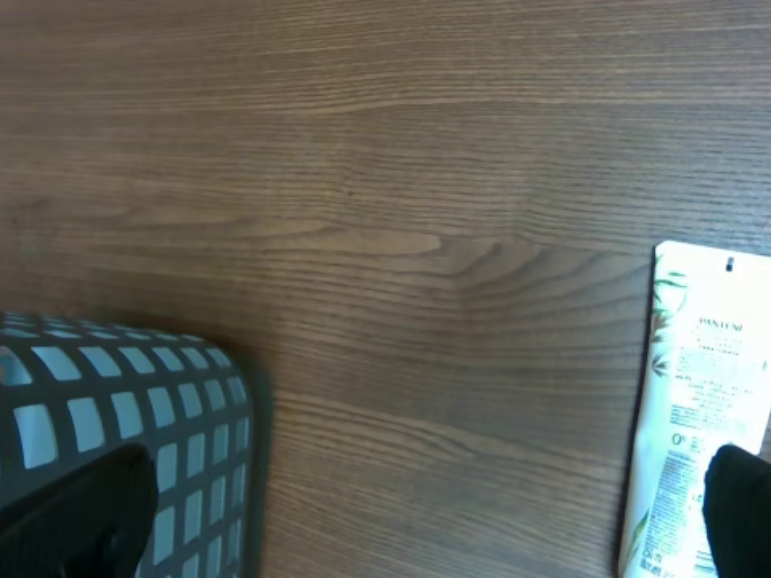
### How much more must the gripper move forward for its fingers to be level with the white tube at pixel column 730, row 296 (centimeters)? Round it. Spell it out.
eighteen centimetres

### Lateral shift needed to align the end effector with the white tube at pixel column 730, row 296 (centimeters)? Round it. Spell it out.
seventeen centimetres to the right

